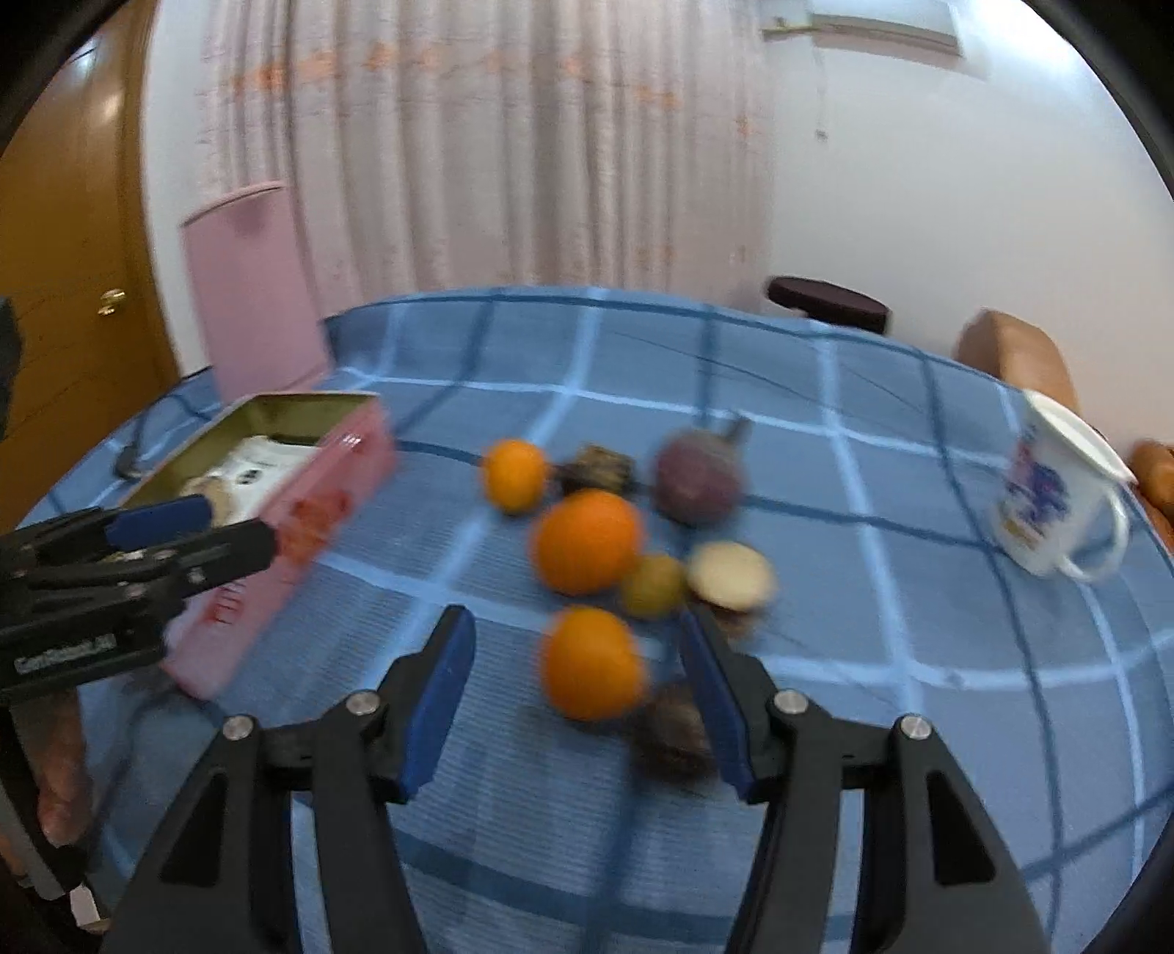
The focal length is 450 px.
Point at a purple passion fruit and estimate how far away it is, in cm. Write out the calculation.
Position in the image: (694, 478)
Edges: (696, 526), (702, 430)
Apparent size = √((702 − 696)² + (526 − 430)²) = 96 px
Real size ≈ 4.7 cm
Depth = focal length × real size ÷ apparent size = 450 × 4.7 ÷ 96 = 22.0 cm
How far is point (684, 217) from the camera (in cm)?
161.3
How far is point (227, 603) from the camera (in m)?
0.153
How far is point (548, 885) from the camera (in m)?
0.100
